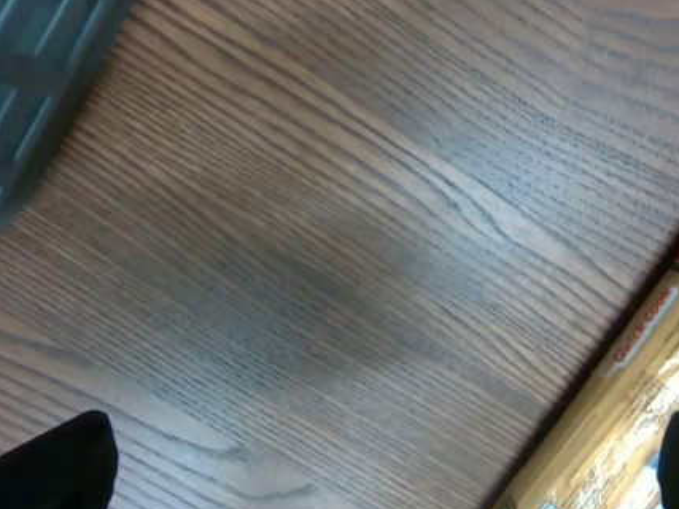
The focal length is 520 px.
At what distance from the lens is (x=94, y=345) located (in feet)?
0.792

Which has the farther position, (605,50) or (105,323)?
(105,323)

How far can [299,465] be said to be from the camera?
0.811 ft

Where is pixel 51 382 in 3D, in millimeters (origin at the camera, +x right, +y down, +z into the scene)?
(-130, 58, 244)

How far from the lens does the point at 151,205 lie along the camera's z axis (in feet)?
0.761

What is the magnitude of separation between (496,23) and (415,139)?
0.060 meters

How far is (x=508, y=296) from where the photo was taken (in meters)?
0.234

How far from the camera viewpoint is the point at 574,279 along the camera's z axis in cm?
23.2

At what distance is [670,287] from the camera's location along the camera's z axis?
0.718ft

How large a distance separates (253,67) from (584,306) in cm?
18.3

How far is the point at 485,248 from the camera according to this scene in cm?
23.1

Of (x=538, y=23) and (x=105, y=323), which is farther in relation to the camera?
(x=105, y=323)

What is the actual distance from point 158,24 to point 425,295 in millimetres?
163

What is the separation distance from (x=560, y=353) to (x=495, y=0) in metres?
0.162

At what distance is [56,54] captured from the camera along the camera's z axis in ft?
0.649

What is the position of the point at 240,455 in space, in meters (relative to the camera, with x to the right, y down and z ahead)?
(-0.046, 0.095, 0.247)

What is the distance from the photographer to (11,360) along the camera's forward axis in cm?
24.3

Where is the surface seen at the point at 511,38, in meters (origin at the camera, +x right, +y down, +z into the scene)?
(0.074, -0.093, 0.218)

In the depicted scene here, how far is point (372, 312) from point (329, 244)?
1.45 inches

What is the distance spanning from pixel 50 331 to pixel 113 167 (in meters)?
0.080
